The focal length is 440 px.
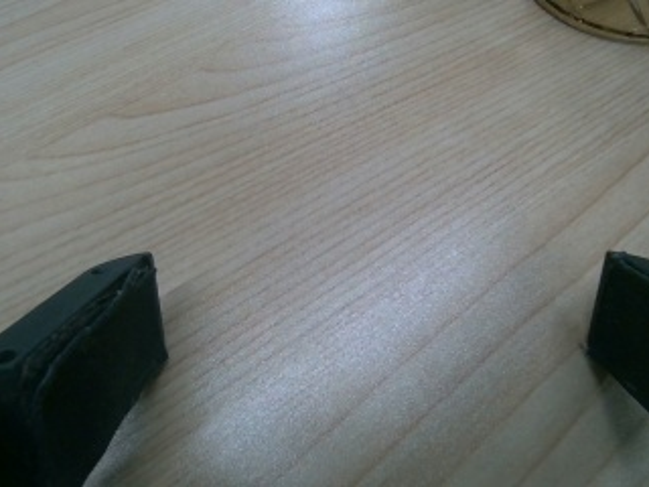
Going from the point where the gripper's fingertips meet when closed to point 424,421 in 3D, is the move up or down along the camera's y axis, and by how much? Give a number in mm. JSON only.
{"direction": "down", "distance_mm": 30}

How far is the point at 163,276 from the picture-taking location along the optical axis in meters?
0.105

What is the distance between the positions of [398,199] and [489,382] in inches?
1.92

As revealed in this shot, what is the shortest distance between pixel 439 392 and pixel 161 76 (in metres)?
0.118

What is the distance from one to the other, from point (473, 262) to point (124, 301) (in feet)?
0.254

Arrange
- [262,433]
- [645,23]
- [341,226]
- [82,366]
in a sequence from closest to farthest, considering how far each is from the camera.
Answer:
[82,366]
[262,433]
[341,226]
[645,23]

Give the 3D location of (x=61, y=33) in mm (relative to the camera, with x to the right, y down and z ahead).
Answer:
(-85, -68, 142)

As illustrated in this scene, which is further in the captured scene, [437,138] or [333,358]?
[437,138]

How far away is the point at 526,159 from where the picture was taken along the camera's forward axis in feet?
0.394

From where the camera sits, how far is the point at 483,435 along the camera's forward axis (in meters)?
0.090

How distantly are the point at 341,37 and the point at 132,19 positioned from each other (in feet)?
0.227

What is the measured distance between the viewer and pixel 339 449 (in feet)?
0.292

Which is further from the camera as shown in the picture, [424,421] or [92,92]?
[92,92]

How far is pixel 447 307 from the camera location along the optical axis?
102mm

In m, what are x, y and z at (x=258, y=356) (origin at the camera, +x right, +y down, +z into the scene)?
(-0.014, 0.025, 0.097)

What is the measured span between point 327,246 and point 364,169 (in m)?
0.025

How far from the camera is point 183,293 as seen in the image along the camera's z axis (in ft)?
0.340

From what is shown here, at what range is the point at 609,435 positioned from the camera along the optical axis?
90mm

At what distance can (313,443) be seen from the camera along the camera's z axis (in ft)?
0.294

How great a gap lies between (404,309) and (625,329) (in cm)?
4.3

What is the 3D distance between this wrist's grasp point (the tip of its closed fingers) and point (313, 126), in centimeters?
4.4

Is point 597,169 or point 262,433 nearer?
point 262,433

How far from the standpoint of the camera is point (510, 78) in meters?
0.133

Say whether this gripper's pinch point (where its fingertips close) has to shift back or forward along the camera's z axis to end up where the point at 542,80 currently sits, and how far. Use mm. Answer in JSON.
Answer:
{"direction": "forward", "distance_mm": 19}

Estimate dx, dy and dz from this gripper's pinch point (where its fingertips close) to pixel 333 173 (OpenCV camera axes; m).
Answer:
(-0.008, -0.026, 0.005)

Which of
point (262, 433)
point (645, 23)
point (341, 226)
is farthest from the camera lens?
point (645, 23)

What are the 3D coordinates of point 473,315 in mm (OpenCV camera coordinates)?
(34, 17, 101)
